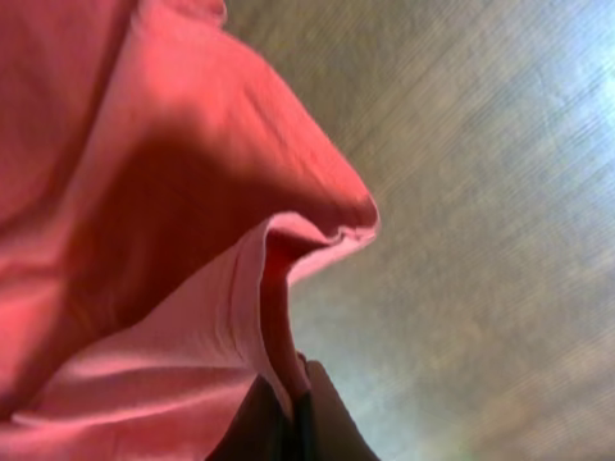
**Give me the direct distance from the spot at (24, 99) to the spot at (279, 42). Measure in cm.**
Close to 11.6 cm.

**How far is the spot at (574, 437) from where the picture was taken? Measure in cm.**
It's 23.2 cm away.

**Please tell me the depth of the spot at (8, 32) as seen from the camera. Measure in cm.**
About 16.1 cm.

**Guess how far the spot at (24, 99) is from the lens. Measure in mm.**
The spot at (24, 99) sits about 175 mm away.

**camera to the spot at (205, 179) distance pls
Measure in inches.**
Depth: 7.2 in.

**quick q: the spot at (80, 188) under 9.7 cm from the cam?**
no

